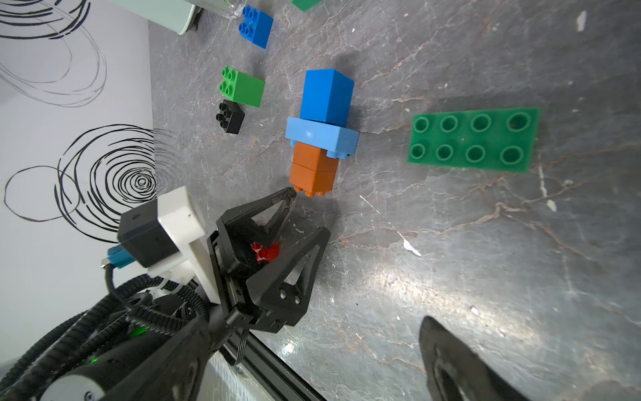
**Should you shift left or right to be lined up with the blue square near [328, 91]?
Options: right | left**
right

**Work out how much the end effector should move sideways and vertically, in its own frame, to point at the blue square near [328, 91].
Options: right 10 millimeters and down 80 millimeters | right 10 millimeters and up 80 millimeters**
right 10 millimeters and up 80 millimeters

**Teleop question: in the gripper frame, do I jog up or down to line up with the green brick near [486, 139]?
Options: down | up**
up

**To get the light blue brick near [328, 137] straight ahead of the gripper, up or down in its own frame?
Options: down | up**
up

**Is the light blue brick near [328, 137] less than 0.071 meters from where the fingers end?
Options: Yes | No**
No

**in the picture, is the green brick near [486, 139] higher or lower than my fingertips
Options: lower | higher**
higher

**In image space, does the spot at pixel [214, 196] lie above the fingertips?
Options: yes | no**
yes

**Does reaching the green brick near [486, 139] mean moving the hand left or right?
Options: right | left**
right

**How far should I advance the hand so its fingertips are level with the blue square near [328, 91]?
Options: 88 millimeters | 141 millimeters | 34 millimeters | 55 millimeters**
141 millimeters

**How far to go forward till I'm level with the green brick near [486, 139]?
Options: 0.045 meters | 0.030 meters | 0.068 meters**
0.068 meters

